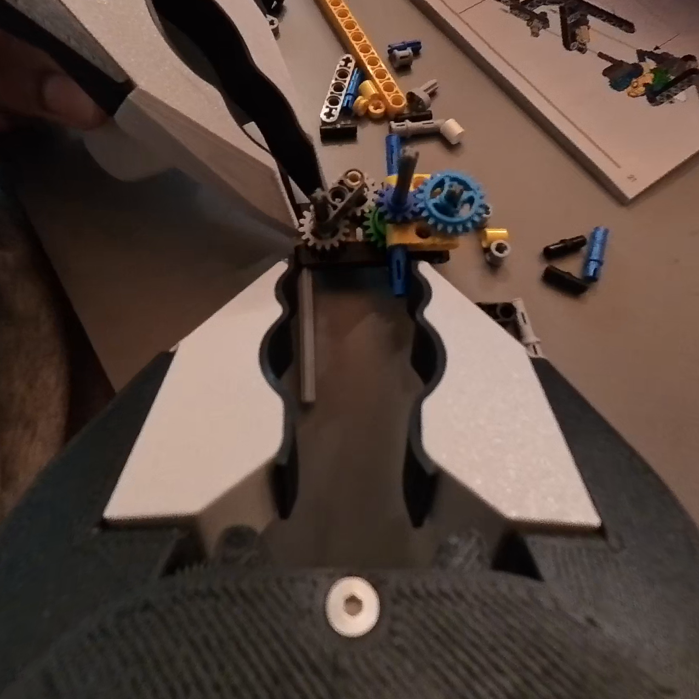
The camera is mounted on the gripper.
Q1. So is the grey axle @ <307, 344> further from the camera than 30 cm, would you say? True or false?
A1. false

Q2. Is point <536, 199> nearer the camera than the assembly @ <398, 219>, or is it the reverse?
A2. Point <536, 199> and the assembly @ <398, 219> differ in depth, and the closer of them is the assembly @ <398, 219>.

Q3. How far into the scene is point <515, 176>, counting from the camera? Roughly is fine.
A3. From the lens, point <515, 176> is about 18 cm away.

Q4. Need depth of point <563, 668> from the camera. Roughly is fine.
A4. From the lens, point <563, 668> is about 5 cm away.

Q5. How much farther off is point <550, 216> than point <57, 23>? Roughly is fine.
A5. The distance from the camera to point <550, 216> minus the distance to point <57, 23> comes out to 8 cm.

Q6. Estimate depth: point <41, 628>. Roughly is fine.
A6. In camera coordinates, point <41, 628> has a depth of 6 cm.

